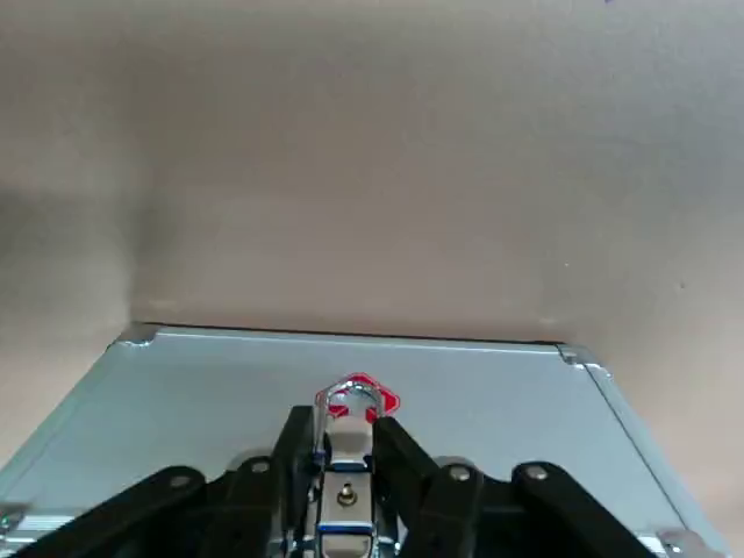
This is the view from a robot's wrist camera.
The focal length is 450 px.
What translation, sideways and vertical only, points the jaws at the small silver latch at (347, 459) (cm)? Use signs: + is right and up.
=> -0.1, -0.6
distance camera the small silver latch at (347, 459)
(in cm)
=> 15.0
